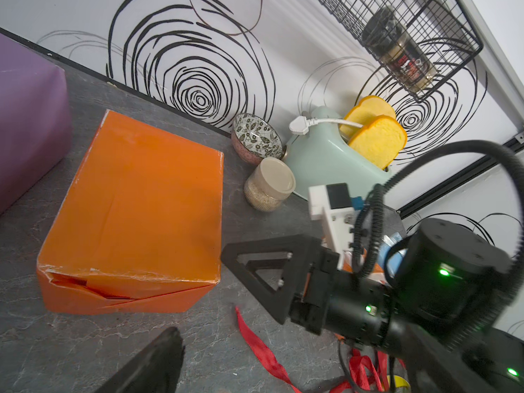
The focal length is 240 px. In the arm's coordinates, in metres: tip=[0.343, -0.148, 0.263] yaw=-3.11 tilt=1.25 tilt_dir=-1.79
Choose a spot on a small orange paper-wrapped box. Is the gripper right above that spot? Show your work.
Small orange paper-wrapped box: at (129, 254)
Going straight down, the gripper lands at: (149, 383)
Offset right in the picture ≈ -0.065 m
Offset up in the picture ≈ 0.077 m
Picture right, in the arm's axes = (cos(yaw), sin(yaw)) = (cos(-3.11), sin(-3.11)) = (-1.000, -0.032)
Picture up, in the arm's axes = (-sin(yaw), cos(yaw)) = (0.032, -1.000)
Move = offset right × picture right + offset up × picture up = -0.065 × (-1.000, -0.032) + 0.077 × (0.032, -1.000) = (0.067, -0.075) m
Target = tip + move = (0.343, -0.148) + (0.067, -0.075) = (0.410, -0.223) m
Distance to move = √(0.067² + (-0.075)²) = 0.101 m
Lined up (within 0.02 m)? 0.101 ≥ 0.02, so no
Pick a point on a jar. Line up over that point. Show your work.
Jar: at (270, 182)
Going straight down, the gripper lands at: (149, 383)
Offset right in the picture ≈ 0.089 m
Offset up in the picture ≈ 0.269 m
Picture right, in the arm's axes = (cos(yaw), sin(yaw)) = (cos(-3.11), sin(-3.11)) = (-1.000, -0.032)
Picture up, in the arm's axes = (-sin(yaw), cos(yaw)) = (0.032, -1.000)
Move = offset right × picture right + offset up × picture up = 0.089 × (-1.000, -0.032) + 0.269 × (0.032, -1.000) = (-0.080, -0.272) m
Target = tip + move = (0.343, -0.148) + (-0.080, -0.272) = (0.263, -0.420) m
Distance to move = √((-0.080)² + (-0.272)²) = 0.284 m
Lined up already (within 0.02 m)? 0.284 ≥ 0.02, so no
